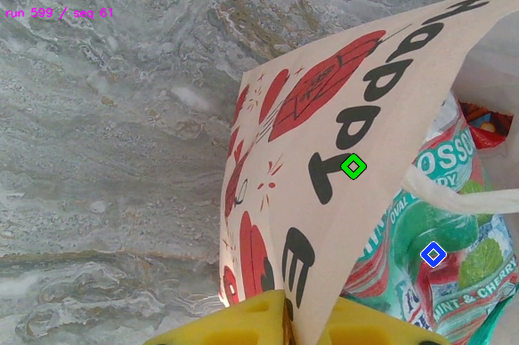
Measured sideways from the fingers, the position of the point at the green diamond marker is 1.3 cm right.
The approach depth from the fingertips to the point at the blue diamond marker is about 5.1 cm.
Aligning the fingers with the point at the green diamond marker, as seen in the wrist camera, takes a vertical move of 4.1 cm up.
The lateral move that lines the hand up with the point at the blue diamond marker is 6.1 cm right.
